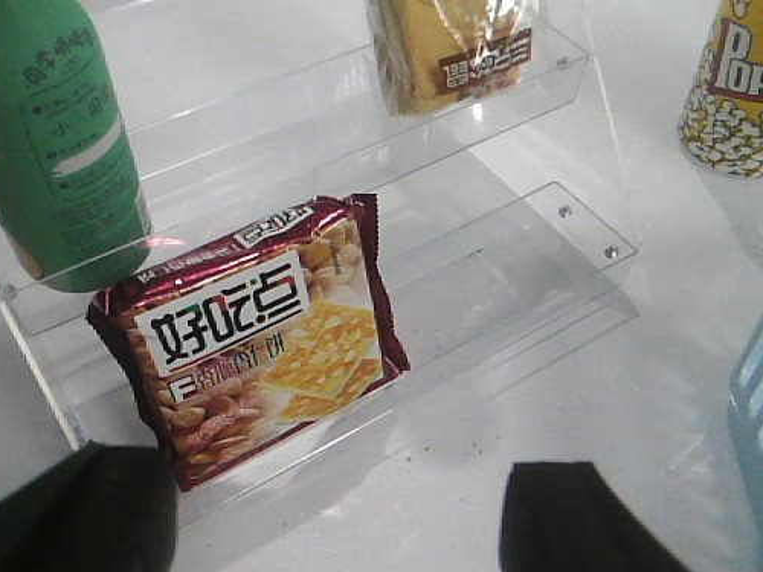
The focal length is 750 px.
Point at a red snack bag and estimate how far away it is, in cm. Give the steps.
Pixel: (249, 336)
Endpoints: (136, 394), (375, 269)
Span in pixels = sqrt((375 - 136)**2 + (394 - 269)**2) = 270 px
Actual span ~ 13.2 cm
Distance = focal length * actual span / span in pixels = 750 * 13.2 / 270 = 36.7 cm
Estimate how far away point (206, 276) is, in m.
0.333
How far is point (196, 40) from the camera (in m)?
0.663
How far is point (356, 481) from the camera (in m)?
0.412
